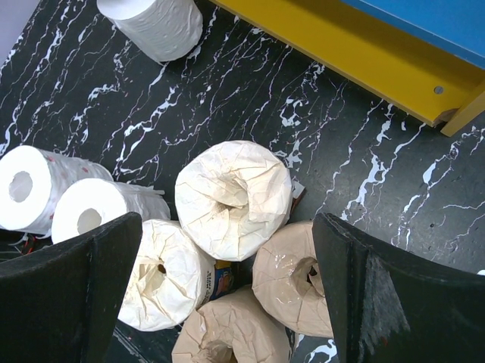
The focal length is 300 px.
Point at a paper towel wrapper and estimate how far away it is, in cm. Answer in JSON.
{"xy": [233, 192], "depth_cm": 29.8}
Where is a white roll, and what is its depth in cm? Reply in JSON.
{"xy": [35, 175], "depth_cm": 36.7}
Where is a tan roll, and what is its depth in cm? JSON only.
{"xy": [231, 329], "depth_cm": 26.7}
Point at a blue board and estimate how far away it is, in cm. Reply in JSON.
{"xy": [450, 24], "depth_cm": 22.8}
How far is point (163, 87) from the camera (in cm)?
47.1
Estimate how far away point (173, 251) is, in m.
0.297
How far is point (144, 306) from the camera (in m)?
0.291
